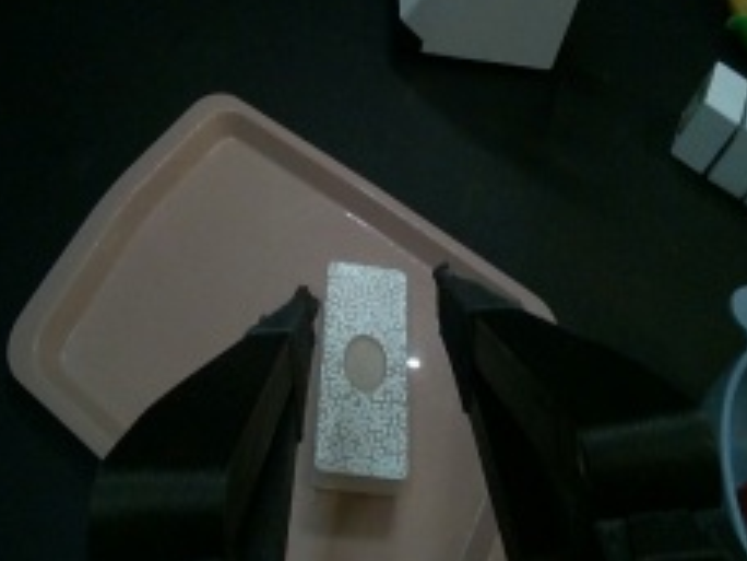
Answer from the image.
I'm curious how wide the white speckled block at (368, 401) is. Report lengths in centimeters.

3.6 centimeters or so.

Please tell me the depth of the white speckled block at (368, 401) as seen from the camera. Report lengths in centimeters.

It's about 20.5 centimeters away.

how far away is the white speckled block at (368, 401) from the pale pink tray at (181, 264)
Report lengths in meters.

Around 0.107 meters.

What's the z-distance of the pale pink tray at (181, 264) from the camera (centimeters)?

Roughly 24.8 centimeters.

